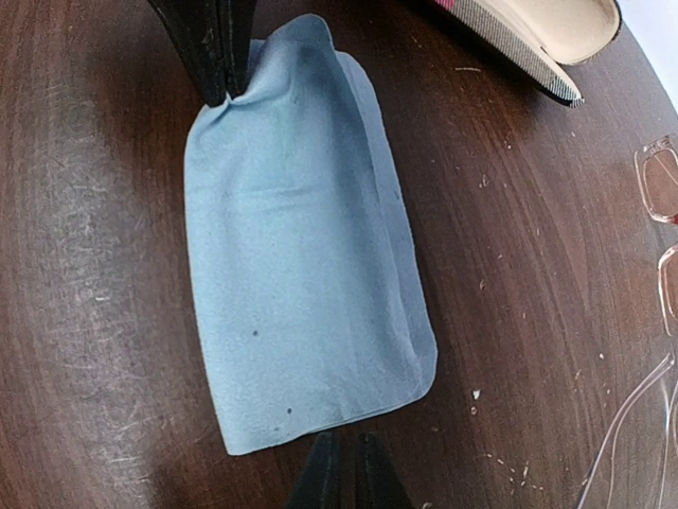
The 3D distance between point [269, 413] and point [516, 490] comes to 4.3 inches.
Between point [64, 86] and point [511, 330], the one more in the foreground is point [64, 86].
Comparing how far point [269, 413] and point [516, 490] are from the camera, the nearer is point [269, 413].
